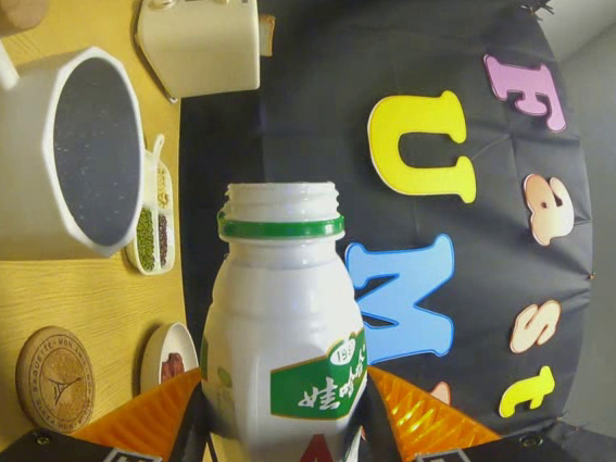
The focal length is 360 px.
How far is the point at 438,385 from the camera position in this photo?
785 mm

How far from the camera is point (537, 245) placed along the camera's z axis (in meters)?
0.852

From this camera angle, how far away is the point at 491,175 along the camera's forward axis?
840 millimetres

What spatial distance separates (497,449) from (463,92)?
100.2 centimetres

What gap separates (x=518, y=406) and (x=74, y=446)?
46.44 inches

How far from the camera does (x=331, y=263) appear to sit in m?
0.107

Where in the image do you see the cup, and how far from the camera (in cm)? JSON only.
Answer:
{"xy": [11, 164], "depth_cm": 5.9}

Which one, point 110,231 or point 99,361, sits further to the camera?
point 99,361

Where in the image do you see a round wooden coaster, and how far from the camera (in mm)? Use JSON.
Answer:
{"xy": [55, 378], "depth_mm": 169}

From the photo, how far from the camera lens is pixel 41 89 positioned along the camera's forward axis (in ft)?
0.197

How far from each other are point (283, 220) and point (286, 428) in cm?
7.5

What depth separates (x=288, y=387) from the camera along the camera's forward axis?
95 mm

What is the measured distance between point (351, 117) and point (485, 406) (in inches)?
37.70

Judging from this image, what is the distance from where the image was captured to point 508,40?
0.904m

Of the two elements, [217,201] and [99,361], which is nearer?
[99,361]

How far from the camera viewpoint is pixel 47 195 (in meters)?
0.064

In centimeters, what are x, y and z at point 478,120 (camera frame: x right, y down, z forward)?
(46.6, -34.3, 84.7)

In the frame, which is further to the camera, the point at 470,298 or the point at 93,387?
the point at 470,298

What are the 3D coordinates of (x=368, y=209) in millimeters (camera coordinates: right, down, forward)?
(135, -55, 781)
